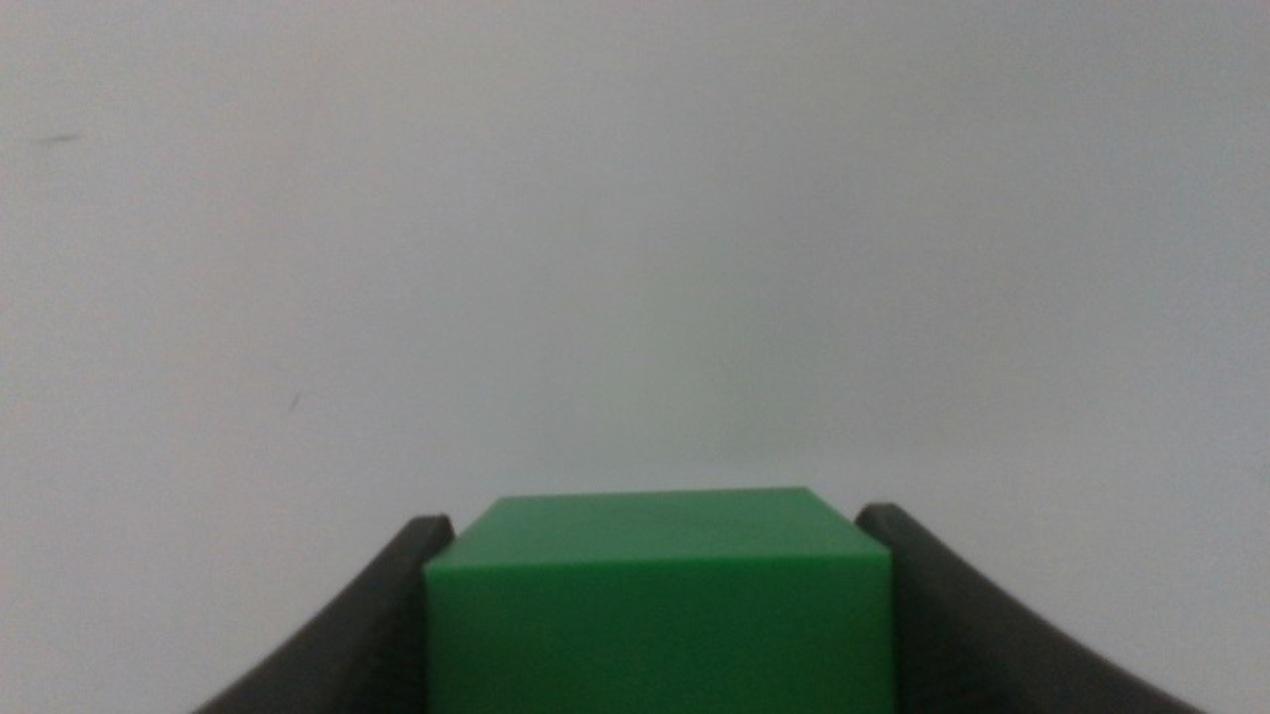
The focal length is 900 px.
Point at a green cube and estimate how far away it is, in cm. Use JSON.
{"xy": [689, 601], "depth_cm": 10.0}
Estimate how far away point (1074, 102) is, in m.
0.188
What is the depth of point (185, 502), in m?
0.192
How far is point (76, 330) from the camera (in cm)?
19.3
